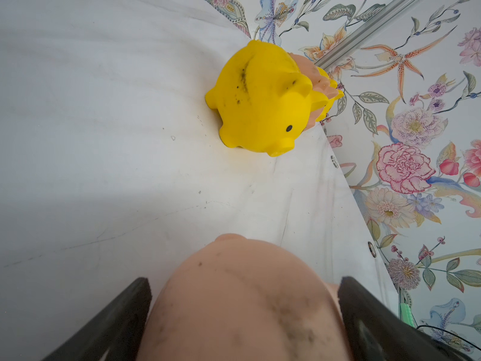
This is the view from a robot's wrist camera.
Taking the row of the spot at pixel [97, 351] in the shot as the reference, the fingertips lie above it.
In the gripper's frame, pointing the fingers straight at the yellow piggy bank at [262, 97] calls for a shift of 16 mm right and 64 mm up.
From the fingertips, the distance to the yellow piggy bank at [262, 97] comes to 153 mm.
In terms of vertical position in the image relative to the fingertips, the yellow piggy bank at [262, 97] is further up.
